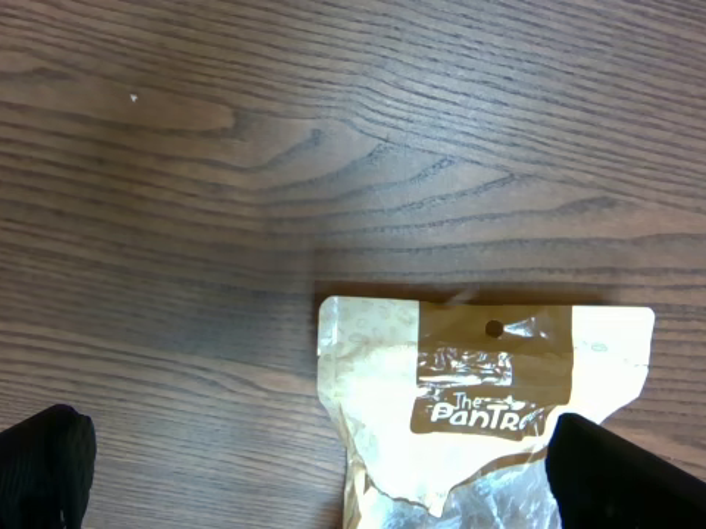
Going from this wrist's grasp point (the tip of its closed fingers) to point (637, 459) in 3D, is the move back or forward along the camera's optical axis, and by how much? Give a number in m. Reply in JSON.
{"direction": "back", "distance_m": 0.019}

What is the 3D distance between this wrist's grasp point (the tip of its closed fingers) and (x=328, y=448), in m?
0.18

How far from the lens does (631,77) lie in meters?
0.23

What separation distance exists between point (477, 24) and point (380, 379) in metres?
0.16

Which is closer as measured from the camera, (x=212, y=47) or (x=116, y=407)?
(x=212, y=47)

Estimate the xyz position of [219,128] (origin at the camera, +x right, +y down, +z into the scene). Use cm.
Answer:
(-6.0, -6.1, 21.0)

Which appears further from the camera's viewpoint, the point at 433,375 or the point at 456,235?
the point at 456,235

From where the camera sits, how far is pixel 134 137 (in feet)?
0.68

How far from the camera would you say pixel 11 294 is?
21.8cm

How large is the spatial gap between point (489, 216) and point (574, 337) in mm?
67

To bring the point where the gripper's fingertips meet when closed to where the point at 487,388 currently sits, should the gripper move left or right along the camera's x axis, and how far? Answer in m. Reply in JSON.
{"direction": "right", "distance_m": 0.068}

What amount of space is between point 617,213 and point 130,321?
9.68 inches

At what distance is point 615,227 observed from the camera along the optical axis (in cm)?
24.6

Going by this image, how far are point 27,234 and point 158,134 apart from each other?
0.260 ft

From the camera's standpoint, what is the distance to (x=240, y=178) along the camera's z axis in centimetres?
21.7

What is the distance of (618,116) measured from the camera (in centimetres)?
23.0

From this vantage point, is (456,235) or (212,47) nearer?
(212,47)

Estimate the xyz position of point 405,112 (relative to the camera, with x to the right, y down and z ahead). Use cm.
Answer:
(2.3, -6.9, 21.8)

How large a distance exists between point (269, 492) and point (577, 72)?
265 mm

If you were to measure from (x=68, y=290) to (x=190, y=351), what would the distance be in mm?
66

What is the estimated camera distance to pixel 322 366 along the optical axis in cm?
23.1

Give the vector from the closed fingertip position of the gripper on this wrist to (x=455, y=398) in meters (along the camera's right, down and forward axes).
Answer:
(0.054, 0.026, 0.123)

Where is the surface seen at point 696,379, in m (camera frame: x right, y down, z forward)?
(0.188, 0.064, 0.276)

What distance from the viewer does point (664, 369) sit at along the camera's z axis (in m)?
0.27

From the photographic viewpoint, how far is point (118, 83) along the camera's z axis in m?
0.20
